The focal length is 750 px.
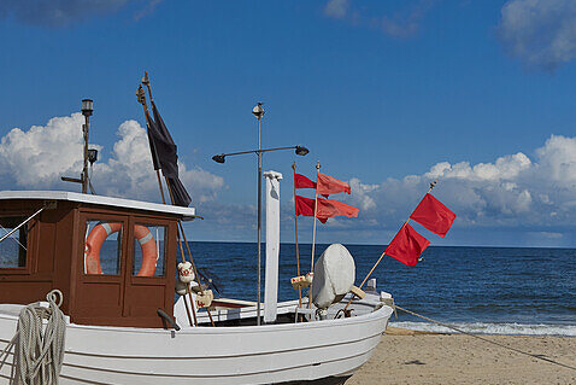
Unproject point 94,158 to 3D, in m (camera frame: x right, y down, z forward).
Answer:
(-2.37, -0.44, 10.04)

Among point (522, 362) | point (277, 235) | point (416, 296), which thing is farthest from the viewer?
point (416, 296)

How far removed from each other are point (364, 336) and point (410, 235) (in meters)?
1.68

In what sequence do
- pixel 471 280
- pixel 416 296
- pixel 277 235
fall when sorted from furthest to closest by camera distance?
pixel 471 280 > pixel 416 296 > pixel 277 235

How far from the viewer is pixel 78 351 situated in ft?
24.1

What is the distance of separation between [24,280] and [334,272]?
3.72m

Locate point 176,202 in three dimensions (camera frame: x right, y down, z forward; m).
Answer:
(-1.62, 0.14, 11.84)

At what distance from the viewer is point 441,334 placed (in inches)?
891

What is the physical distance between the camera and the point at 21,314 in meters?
7.10

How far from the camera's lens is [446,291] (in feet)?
143

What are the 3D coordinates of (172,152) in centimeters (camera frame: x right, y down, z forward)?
(-163, -59, 1146)

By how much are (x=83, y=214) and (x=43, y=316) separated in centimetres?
108

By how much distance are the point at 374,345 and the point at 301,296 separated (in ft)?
4.76

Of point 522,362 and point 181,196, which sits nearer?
point 181,196

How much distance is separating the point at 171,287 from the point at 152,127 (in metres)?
3.51

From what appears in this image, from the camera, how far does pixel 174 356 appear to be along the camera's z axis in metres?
7.75

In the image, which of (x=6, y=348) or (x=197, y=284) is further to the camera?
(x=197, y=284)

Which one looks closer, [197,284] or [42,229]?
[42,229]

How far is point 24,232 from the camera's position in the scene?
8.01 m

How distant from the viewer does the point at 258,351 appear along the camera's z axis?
8305mm

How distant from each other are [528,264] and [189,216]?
235 feet

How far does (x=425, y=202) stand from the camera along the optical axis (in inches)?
423

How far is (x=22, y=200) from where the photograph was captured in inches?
313
